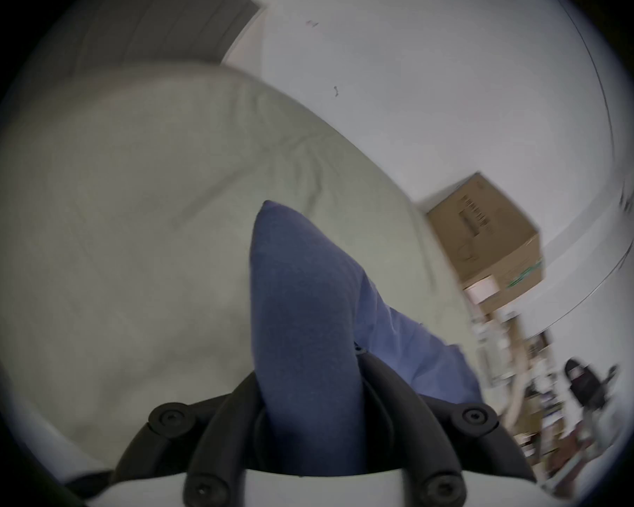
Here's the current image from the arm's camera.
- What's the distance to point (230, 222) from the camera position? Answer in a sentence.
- I'd say 184 mm.
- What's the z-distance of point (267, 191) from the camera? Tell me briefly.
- About 246 mm.
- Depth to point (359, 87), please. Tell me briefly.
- Roughly 736 mm from the viewpoint.
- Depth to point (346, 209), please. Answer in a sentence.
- I'd estimate 366 mm.
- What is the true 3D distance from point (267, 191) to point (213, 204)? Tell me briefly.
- Looks like 82 mm.
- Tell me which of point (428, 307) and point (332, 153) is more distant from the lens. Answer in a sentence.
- Point (332, 153) is further.
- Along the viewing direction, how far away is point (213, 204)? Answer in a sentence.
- The depth is 181 mm.
